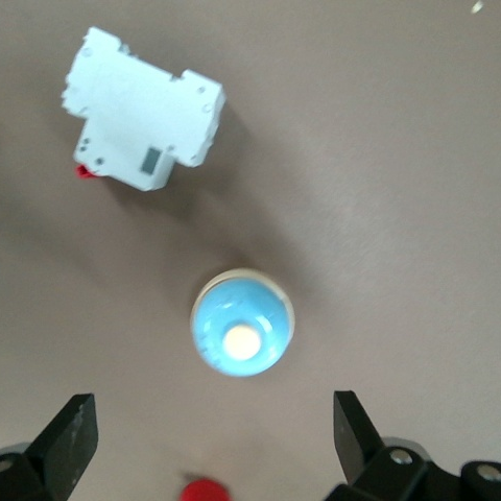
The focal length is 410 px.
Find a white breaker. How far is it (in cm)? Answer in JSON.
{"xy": [151, 119], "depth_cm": 20.8}
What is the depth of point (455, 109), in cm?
23.4
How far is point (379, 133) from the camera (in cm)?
23.9
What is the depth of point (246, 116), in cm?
23.9
